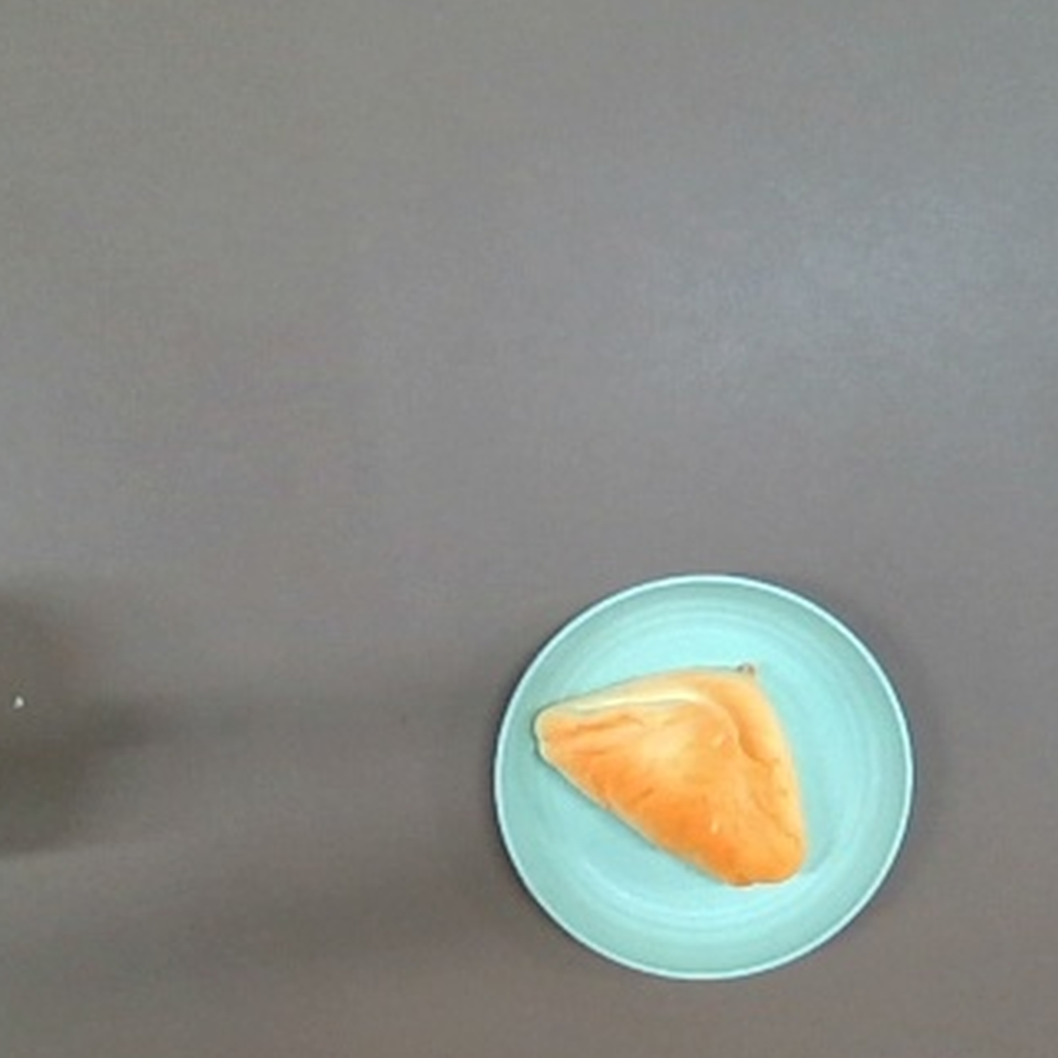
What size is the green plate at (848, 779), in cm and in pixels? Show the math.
True span ≈ 20.0 cm
Edges: (496, 777), (911, 777)
Span in the image = 911 - 496 = 415 px
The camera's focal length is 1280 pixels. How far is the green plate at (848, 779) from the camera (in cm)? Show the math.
Depth = focal length × true span / span in the image = 1280 × 20.0 / 415 = 61.7 cm
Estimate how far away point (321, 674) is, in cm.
62.7
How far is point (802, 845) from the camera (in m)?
0.61
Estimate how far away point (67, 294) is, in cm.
59.6
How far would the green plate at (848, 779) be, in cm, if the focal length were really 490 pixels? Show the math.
Depth = focal length × true span / span in the image = 490 × 20.0 / 415 = 23.6 cm
